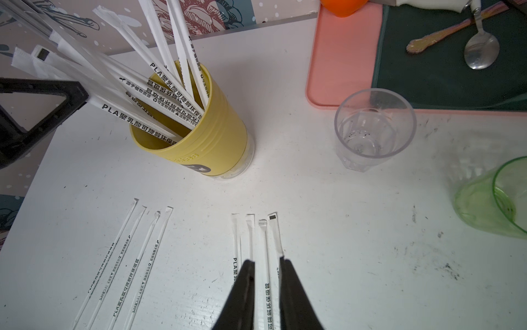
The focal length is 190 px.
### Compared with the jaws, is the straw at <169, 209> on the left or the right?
left

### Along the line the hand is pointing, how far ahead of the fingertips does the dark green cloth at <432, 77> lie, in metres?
0.254 m

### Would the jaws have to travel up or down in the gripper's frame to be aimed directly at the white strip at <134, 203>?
down

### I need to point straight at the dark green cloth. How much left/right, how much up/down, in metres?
right: 0.261 m, up: 0.071 m

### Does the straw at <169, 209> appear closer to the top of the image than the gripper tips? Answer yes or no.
yes

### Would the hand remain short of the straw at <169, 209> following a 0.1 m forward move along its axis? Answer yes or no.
yes

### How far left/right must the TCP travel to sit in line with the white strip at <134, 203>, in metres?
left: 0.276 m

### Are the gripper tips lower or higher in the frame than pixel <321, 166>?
lower

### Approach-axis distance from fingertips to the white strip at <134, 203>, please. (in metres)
0.247 m

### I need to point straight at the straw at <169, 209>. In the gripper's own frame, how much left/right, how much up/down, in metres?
left: 0.187 m, down: 0.147 m

